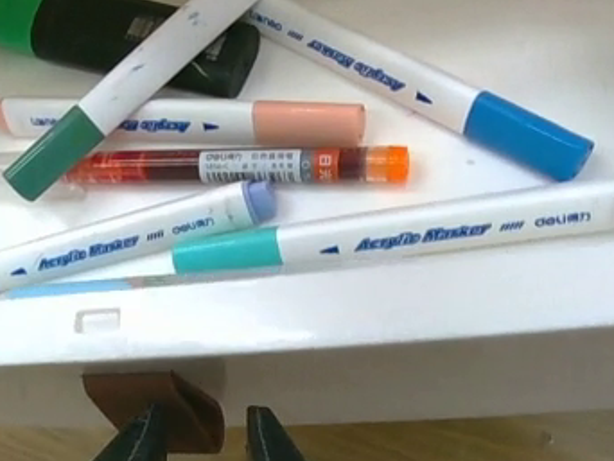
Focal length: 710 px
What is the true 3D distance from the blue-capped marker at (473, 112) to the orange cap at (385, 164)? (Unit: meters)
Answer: 0.03 m
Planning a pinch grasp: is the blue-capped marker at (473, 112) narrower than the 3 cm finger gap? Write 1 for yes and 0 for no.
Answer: 1
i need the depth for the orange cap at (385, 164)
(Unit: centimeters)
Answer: 19 cm
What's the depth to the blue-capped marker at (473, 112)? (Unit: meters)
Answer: 0.18 m
